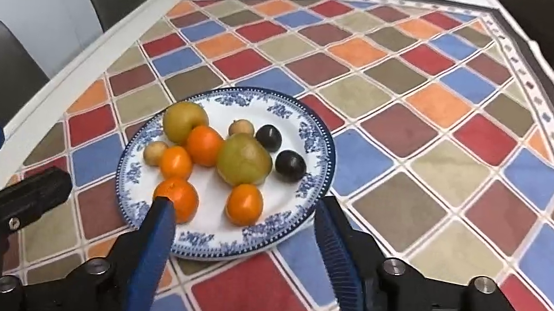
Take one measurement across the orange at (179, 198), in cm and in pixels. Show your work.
Physical size ~ 3.8 cm
Endpoints: (161, 181), (194, 213)
Size in pixels = sqrt((194 - 161)**2 + (213 - 181)**2) = 46 px
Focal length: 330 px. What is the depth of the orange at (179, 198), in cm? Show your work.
Depth = focal length * physical size / size in pixels = 330 * 3.8 / 46 = 27.3 cm
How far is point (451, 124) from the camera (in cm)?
31.8
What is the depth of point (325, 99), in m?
0.381
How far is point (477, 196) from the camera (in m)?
0.244
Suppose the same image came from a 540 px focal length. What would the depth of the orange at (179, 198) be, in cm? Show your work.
Depth = focal length * physical size / size in pixels = 540 * 3.8 / 46 = 44.6 cm
